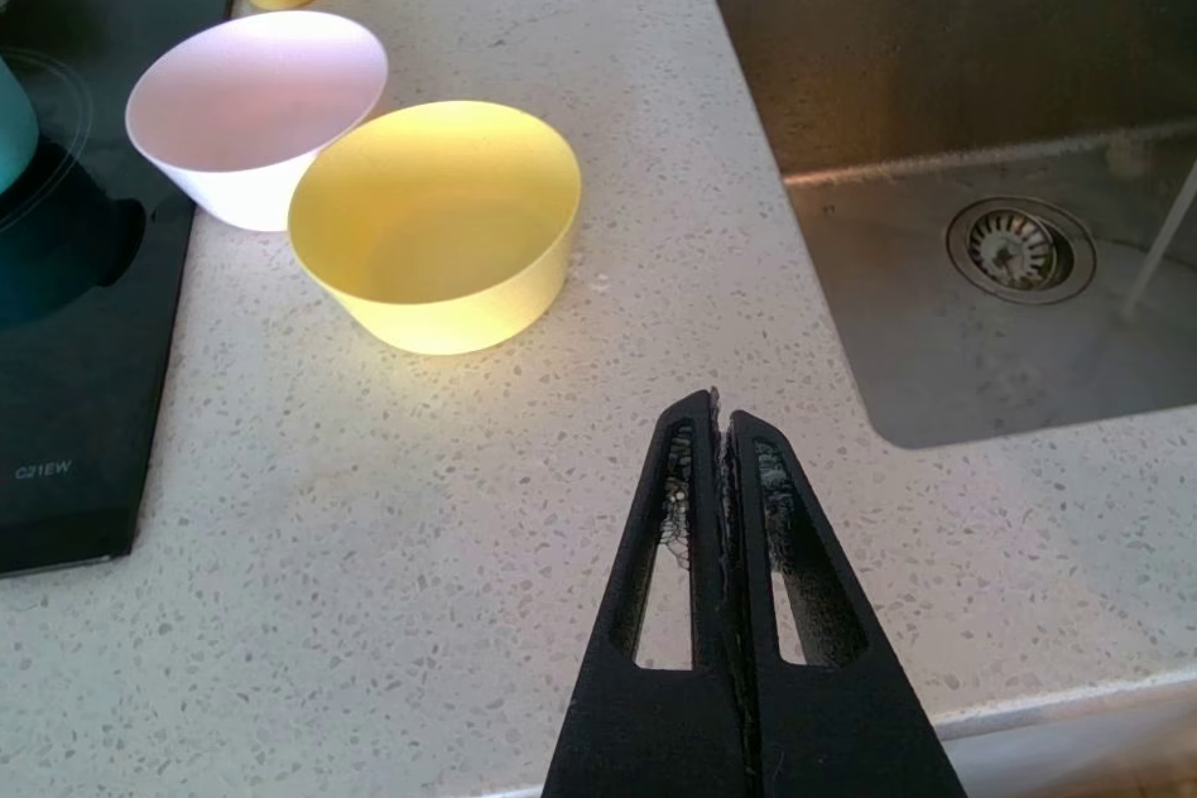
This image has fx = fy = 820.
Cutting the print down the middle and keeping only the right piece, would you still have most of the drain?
Yes

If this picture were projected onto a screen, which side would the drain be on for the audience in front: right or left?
Right

